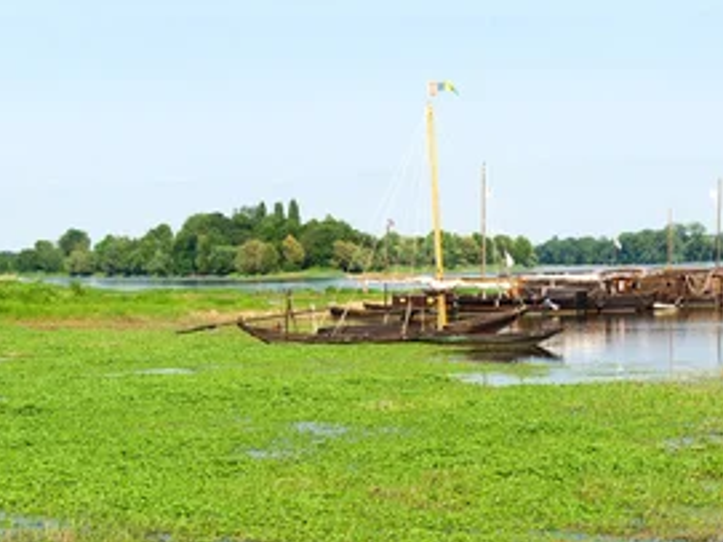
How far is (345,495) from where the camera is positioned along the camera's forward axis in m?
15.2

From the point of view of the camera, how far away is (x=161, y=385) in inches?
1074

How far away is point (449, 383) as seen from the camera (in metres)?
28.6

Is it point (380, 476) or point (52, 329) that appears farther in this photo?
point (52, 329)

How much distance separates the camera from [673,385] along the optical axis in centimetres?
2706

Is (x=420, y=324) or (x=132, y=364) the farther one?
(x=420, y=324)

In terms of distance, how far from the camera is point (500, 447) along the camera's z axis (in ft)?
60.5

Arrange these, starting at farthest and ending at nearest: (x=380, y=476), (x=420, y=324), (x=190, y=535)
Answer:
(x=420, y=324) → (x=380, y=476) → (x=190, y=535)

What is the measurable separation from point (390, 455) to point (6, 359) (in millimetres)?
20479

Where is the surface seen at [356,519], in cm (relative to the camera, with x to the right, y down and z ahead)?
(-5, 250, 1392)

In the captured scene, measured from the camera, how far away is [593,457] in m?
17.3

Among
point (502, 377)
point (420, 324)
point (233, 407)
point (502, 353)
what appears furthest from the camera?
point (420, 324)

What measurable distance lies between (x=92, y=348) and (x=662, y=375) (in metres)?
16.6

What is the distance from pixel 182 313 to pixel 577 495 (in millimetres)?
47667

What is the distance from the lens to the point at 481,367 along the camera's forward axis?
34.0 metres

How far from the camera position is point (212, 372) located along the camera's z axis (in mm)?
31518

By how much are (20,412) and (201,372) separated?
8593mm

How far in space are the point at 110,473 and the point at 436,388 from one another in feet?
37.2

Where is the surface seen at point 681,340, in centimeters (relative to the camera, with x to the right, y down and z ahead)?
(1080, 234, 4640)

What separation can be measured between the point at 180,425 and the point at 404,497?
7414mm

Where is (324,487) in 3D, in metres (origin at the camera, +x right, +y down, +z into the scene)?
(-0.42, 2.46, 15.75)

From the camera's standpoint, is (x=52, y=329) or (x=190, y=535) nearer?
(x=190, y=535)

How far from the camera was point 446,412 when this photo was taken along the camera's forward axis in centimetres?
2284
